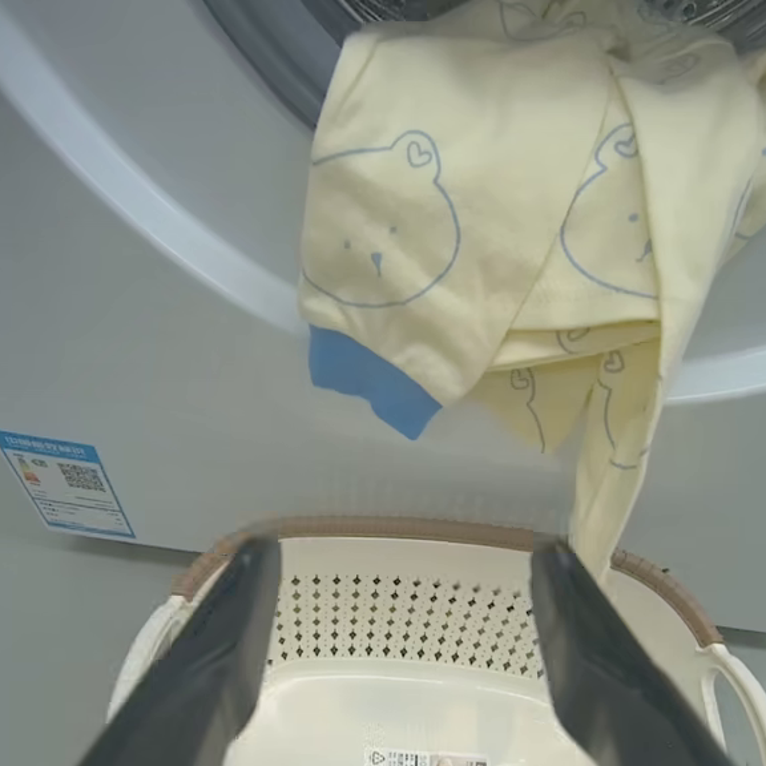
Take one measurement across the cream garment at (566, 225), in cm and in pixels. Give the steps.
Actual span ≈ 15.2 cm
Opposite edges: (325, 99), (704, 298)
Span in pixels = √((704 - 325)² + (298 - 99)²) = 428 px
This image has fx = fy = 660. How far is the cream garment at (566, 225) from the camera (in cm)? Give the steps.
Distance from the camera = focal length · actual span / span in pixels = 660 · 15.2 / 428 = 23.4 cm
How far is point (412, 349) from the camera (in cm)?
26.3
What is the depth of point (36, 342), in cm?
32.5
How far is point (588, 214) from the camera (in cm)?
23.7
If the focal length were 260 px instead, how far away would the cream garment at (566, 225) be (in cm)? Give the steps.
Distance from the camera = focal length · actual span / span in pixels = 260 · 15.2 / 428 = 9.2 cm
